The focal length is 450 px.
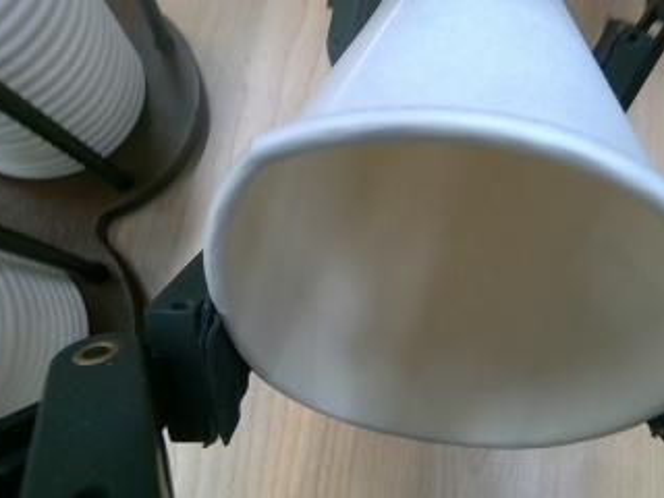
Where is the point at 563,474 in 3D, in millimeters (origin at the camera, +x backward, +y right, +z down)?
(-177, 96, 93)

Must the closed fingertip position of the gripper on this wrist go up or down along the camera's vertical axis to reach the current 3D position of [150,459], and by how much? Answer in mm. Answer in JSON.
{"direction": "down", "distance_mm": 19}

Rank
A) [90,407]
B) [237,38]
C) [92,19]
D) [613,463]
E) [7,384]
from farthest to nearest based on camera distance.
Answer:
1. [237,38]
2. [613,463]
3. [92,19]
4. [7,384]
5. [90,407]

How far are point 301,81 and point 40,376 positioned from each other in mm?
154

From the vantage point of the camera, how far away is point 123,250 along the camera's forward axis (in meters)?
0.194

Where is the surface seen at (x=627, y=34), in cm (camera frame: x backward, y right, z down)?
(-10.6, 7.4, -5.4)

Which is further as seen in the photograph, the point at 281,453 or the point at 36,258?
the point at 281,453

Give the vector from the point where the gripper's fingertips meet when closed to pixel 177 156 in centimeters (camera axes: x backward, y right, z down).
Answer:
(-8.3, -8.4, -4.0)

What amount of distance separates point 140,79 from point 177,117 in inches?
0.77

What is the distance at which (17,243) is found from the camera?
0.133 m

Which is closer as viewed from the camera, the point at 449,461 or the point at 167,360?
the point at 167,360

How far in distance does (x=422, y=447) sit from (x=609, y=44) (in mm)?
154

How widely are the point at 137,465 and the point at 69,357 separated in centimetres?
2.4

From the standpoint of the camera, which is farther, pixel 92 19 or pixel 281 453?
pixel 281 453

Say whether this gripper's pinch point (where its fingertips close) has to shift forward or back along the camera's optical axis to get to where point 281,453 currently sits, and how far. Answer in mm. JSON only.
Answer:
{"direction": "forward", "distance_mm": 68}

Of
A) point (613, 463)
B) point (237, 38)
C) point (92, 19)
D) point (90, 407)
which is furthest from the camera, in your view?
point (237, 38)

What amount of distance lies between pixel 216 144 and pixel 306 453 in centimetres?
13.6

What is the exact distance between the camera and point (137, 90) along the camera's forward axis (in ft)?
0.621

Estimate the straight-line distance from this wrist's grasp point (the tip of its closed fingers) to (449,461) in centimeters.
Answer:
11.1

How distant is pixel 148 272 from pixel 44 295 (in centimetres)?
4.2

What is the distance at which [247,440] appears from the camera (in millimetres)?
179

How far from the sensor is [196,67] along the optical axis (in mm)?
201

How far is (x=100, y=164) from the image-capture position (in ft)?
0.548

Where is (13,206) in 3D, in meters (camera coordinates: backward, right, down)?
(-0.186, -0.123, -0.017)

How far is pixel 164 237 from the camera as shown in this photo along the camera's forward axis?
0.196 meters

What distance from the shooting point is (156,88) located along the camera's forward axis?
0.198 meters

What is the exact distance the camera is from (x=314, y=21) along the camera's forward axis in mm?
218
